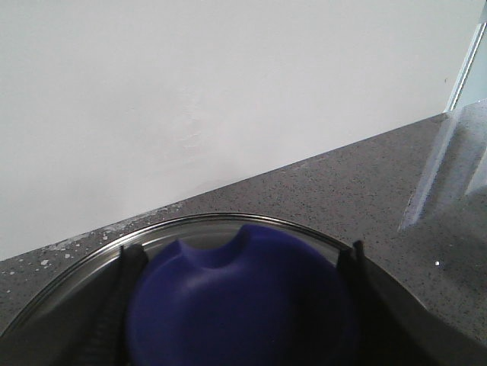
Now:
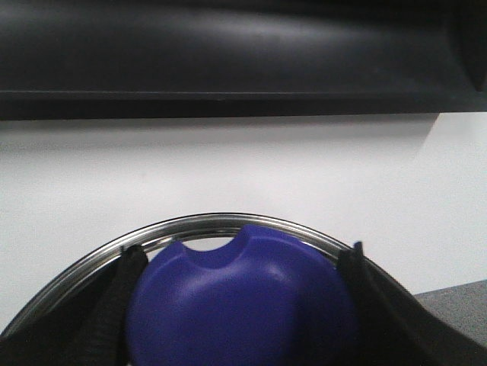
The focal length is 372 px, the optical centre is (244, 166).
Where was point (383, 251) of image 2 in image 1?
[246, 117]
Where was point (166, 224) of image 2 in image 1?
moved
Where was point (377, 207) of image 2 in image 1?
[229, 57]
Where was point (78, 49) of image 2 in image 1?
out of view
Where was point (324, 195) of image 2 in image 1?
[147, 41]
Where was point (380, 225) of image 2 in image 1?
[237, 83]
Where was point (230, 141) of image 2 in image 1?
out of view
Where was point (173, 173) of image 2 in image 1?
out of view
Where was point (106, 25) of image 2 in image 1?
out of view
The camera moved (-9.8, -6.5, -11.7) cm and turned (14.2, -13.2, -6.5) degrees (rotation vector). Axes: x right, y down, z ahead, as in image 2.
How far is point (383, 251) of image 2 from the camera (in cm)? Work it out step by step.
In image 1: (246, 117)
Lens distortion: small
Without the rotation = (246, 117) rotated by (-14.2, 13.2, 6.5) degrees = (334, 215)
Shift in x = 334 - 383 = -49 px
Pixels from centre = 334 - 244 = 90 px
Depth = (focal length * move right - pixels from centre * move ahead) / shift = (372 * (-9.8) - 90 * (-11.7)) / (-49) = (-3645.6 - (-1053)) / (-49) = -2592.6 / (-49) = 52.9 cm
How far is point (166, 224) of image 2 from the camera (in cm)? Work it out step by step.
In image 1: it moved, so can't triangulate
Depth: about 16.1 cm
